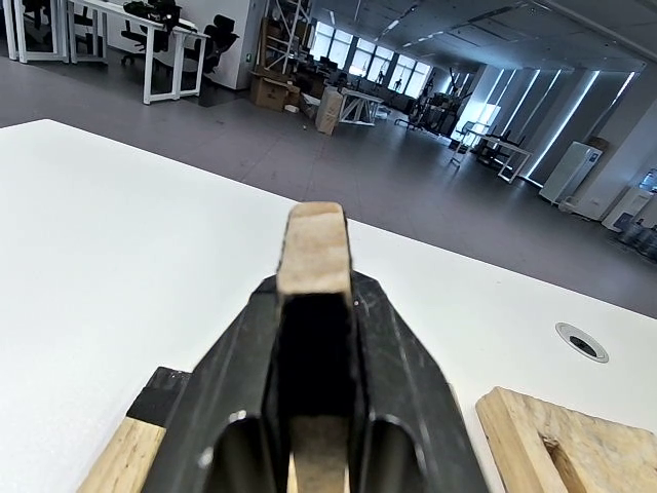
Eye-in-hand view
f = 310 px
Depth-wise, the point at [215, 186] exceeds the point at [468, 441] by 32.4 centimeters.
From where the picture was taken, the point at [186, 210] is about 31.6 centimeters away.
From the point at [468, 441] to the point at [48, 257] it is 27.3 centimeters.
From where the picture was taken, the point at [118, 146] is about 37.9 centimeters away.
From the viewpoint of this photo, the point at [48, 257] is 21.4 centimeters away.
